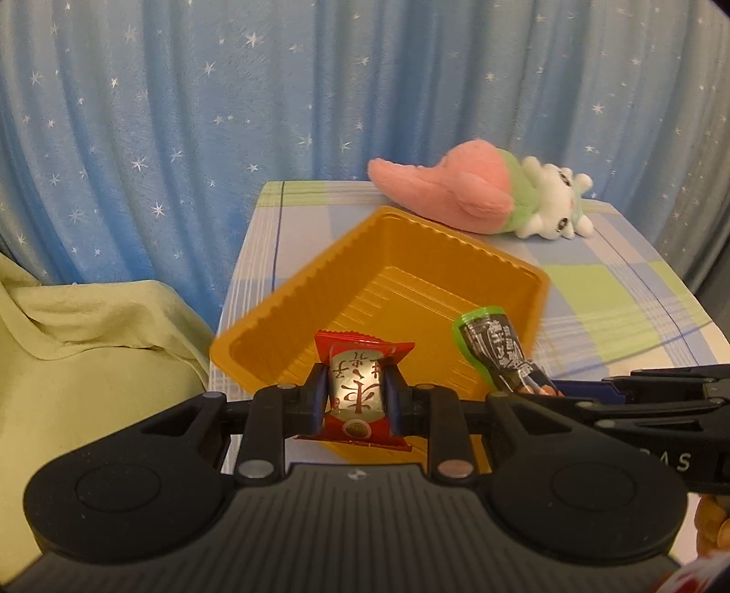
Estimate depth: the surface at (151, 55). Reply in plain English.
Somewhere near 40.9 cm.
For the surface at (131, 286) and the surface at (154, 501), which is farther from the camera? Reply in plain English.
The surface at (131, 286).
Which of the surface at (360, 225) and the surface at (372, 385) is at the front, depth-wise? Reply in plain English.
Should be the surface at (372, 385).
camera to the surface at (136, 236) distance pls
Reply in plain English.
68.2 cm.
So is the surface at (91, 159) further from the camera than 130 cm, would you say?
No.
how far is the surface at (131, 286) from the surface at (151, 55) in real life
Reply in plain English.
The distance is about 46.7 cm.
